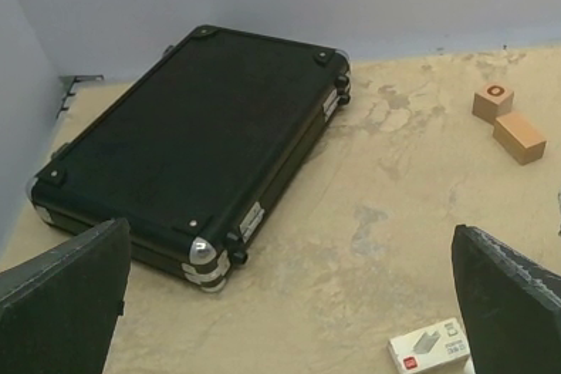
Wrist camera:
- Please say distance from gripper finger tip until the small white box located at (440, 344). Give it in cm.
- 30.0 cm
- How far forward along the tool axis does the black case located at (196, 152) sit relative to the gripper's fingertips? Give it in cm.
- 25.4 cm
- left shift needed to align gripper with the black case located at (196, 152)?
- Yes
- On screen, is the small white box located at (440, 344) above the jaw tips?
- No
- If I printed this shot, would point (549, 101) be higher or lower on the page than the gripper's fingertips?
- Higher
